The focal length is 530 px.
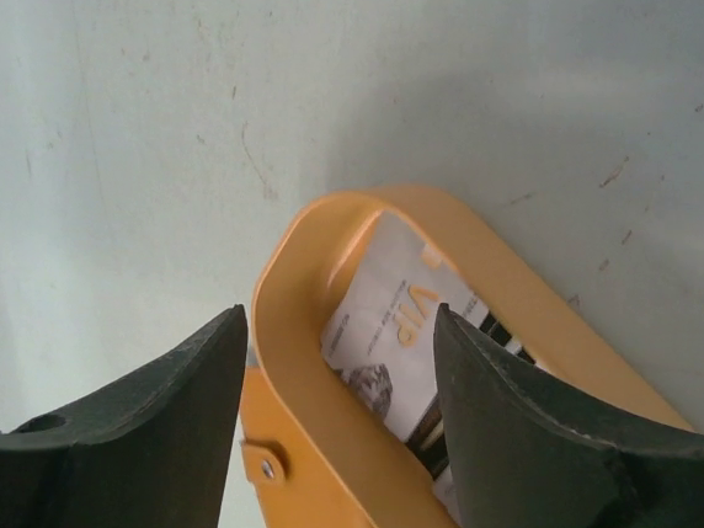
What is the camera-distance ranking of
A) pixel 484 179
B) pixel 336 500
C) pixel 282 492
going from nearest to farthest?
pixel 484 179
pixel 336 500
pixel 282 492

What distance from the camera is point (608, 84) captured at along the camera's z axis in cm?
15.7

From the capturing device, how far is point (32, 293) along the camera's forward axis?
18.79 inches

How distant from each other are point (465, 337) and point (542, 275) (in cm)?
7.5

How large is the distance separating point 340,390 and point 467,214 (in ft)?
0.310

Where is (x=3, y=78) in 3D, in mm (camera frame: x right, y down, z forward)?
(-281, -150, 418)

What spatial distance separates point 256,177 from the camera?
26.0 centimetres

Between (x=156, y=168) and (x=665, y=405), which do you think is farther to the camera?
(x=156, y=168)

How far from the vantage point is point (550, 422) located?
7.5 centimetres

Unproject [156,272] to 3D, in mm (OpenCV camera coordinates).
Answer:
(-124, 5, 335)

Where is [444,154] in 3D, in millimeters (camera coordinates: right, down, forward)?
(34, -40, 195)

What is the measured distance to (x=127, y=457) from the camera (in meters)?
0.067

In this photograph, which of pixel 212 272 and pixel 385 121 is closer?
pixel 385 121

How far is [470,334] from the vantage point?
0.122 metres

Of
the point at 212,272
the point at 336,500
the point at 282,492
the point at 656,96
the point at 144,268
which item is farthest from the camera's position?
the point at 144,268

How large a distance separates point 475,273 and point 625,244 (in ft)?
0.162

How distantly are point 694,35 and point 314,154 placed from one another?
0.143m

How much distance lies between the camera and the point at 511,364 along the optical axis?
0.103 m

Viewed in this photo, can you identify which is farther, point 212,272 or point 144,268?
point 144,268

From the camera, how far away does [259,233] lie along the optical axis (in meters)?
0.267

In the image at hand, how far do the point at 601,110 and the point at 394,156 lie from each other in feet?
0.250

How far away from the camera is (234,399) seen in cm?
13.3

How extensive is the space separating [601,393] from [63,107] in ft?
1.245
